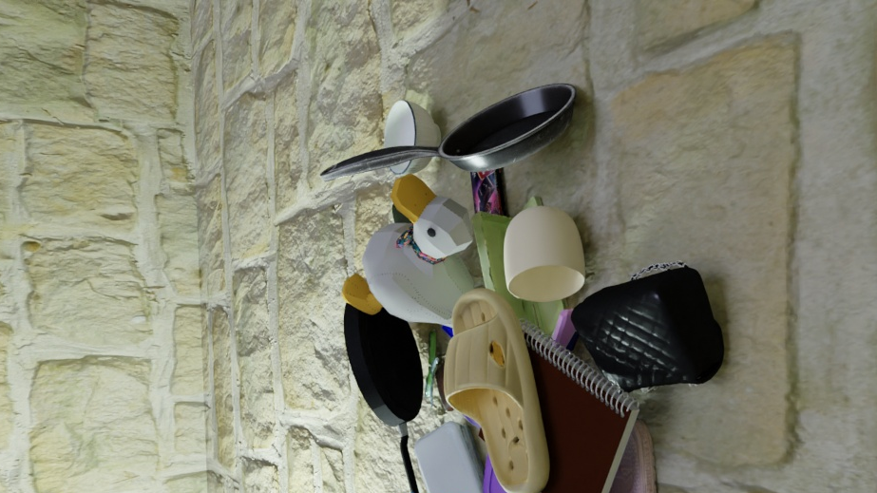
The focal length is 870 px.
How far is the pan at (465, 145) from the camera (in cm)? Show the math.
Opposite edges: (330, 166), (564, 131)
Physical span ≈ 30.2 cm
Apparent span = √((564 − 330)² + (166 − 131)²) = 237 px
Depth = focal length × physical span / apparent span = 870 × 30.2 / 237 = 110.9 cm
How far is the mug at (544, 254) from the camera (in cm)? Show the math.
Opposite edges: (544, 205), (544, 302)
Physical span ≈ 12.2 cm
Apparent span = 302 − 205 = 97 px
Depth = focal length × physical span / apparent span = 870 × 12.2 / 97 = 109.4 cm
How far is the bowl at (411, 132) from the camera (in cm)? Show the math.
Opposite edges: (405, 100), (405, 174)
Physical span ≈ 12.0 cm
Apparent span = 174 − 100 = 74 px
Depth = focal length × physical span / apparent span = 870 × 12.0 / 74 = 141.1 cm
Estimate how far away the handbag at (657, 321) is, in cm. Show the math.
Opposite edges: (579, 340), (707, 295)
Physical span ≈ 14.5 cm
Apparent span = √((707 − 579)² + (340 − 295)²) = 136 px
Depth = focal length × physical span / apparent span = 870 × 14.5 / 136 = 92.8 cm
